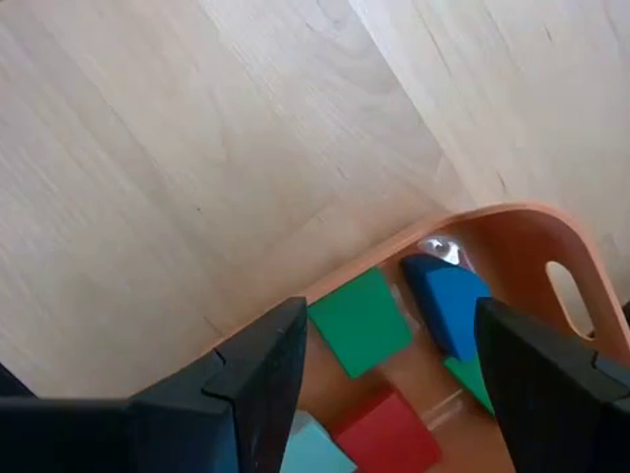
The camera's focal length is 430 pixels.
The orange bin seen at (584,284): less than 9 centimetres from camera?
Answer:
no
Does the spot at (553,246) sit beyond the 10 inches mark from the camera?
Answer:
no
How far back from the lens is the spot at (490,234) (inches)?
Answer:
around 6.5 inches
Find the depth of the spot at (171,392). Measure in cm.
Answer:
around 6.2 centimetres
